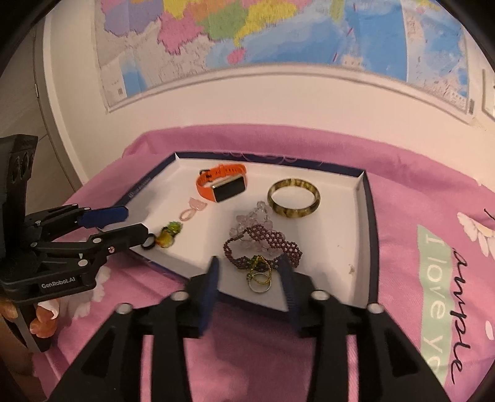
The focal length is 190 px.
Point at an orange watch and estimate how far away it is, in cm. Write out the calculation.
Position in the image: (234, 183)
Opposite edges: (197, 190), (245, 175)
Apparent span = √((245 - 197)² + (190 - 175)²) = 50 px
Real span ≈ 6.4 cm
Distance from the camera = focal length × real span / apparent span = 190 × 6.4 / 50 = 24.3 cm
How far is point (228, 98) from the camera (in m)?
0.306
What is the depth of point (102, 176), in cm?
36.5
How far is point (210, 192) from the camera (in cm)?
22.3
